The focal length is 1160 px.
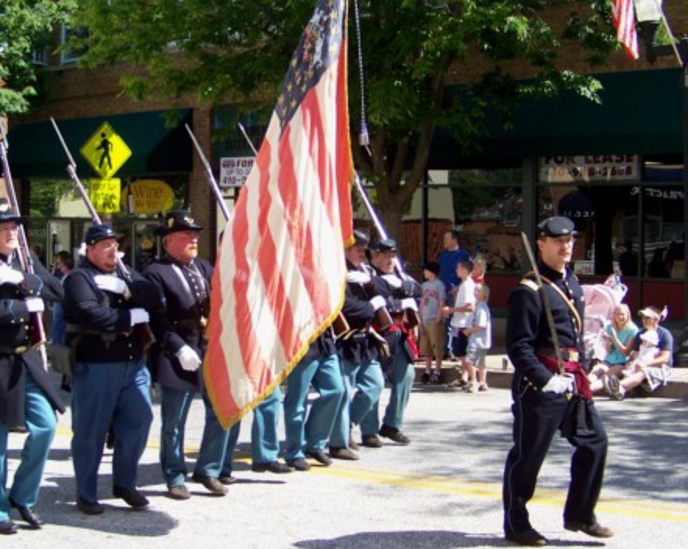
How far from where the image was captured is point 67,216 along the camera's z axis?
27.9m

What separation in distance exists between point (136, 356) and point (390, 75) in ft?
28.5

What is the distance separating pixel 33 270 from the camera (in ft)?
27.4

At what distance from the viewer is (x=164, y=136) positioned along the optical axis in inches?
919

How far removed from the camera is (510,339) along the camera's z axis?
21.2 feet

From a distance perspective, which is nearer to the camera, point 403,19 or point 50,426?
point 50,426

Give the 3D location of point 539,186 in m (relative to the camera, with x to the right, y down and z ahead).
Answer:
(3.28, -1.48, 19.48)

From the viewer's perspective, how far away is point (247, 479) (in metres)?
8.64

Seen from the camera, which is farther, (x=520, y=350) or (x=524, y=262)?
(x=524, y=262)

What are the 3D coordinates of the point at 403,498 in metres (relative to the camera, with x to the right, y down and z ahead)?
(0.41, 1.54, 8.02)

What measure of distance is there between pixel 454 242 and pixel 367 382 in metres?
7.15

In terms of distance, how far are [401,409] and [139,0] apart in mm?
8967

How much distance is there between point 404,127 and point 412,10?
6.36 ft

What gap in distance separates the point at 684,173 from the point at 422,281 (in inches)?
158

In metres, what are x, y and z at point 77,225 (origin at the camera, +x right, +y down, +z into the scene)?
(-6.40, -1.18, 27.78)

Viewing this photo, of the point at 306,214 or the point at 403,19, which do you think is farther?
the point at 403,19

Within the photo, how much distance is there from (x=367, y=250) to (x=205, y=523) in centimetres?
357

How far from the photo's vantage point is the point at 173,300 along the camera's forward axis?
7812mm

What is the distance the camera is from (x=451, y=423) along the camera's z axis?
1162 cm

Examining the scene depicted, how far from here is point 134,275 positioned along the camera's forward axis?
8.12 meters

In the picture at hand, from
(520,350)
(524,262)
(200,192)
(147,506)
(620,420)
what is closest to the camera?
(520,350)

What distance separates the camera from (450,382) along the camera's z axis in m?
15.1

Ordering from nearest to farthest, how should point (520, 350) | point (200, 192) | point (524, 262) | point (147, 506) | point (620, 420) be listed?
point (520, 350), point (147, 506), point (620, 420), point (524, 262), point (200, 192)
